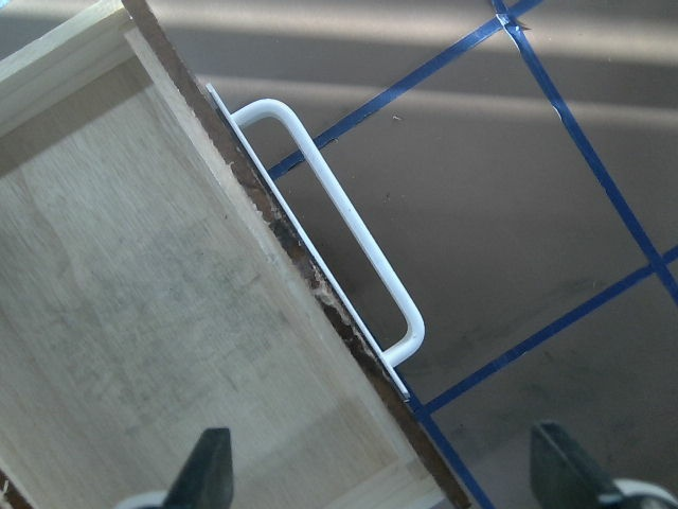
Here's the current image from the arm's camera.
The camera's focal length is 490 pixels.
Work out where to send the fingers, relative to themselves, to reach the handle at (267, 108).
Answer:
The fingertips need to go 0.052 metres to the left, 0.125 metres up and 0.115 metres forward.
